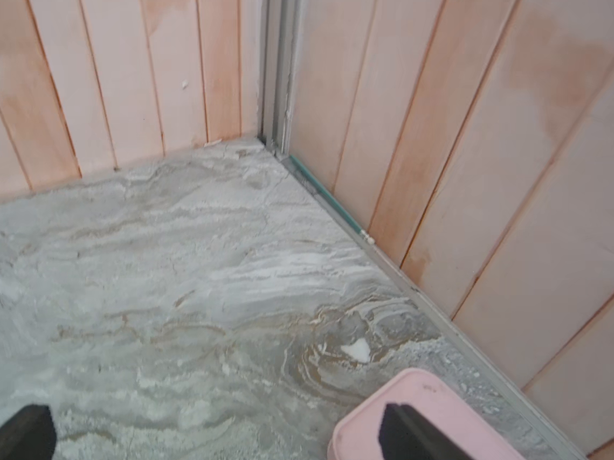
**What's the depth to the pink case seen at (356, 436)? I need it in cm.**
22.9 cm

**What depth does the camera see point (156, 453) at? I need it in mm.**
222 mm

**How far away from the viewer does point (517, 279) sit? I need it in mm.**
327 mm

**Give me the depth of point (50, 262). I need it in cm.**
30.9 cm

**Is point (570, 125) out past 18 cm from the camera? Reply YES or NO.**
YES

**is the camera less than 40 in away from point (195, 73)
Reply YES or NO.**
YES

